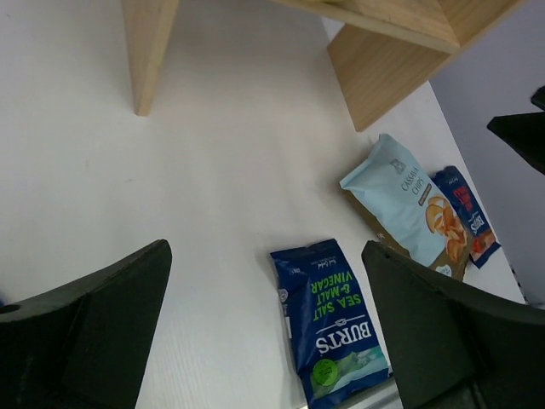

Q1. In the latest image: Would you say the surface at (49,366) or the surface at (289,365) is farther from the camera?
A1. The surface at (289,365)

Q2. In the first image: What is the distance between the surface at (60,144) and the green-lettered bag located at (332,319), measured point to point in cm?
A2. 38.2 centimeters

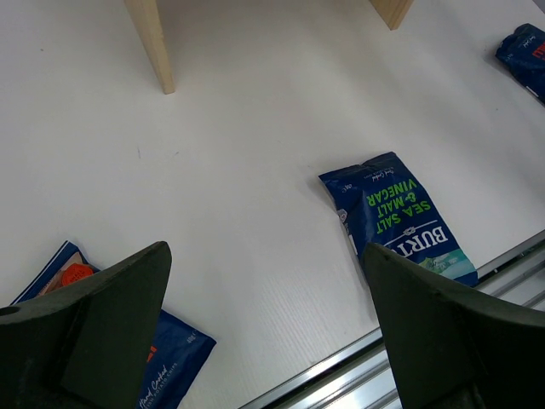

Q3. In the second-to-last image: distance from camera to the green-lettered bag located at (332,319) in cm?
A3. 42.0 centimeters

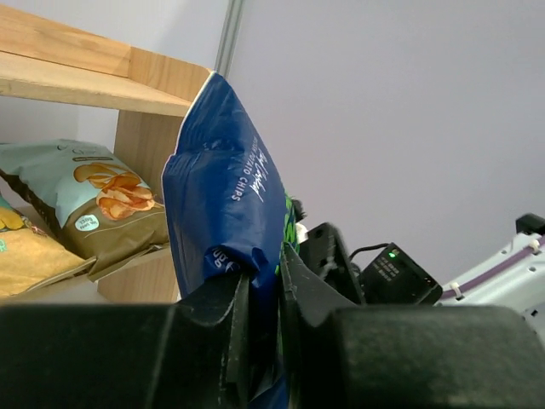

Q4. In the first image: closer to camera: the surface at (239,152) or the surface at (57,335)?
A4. The surface at (57,335)

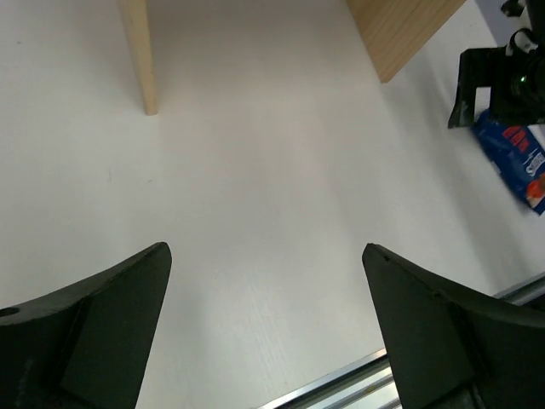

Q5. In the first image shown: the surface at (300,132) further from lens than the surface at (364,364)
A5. Yes

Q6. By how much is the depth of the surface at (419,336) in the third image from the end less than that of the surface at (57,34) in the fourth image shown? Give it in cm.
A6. 34.1 centimeters

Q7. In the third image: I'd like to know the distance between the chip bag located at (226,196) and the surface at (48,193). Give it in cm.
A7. 40.5 centimeters

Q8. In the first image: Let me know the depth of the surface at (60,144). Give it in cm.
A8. 36.8 centimeters

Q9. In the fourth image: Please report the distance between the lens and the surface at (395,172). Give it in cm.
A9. 52.4 centimeters

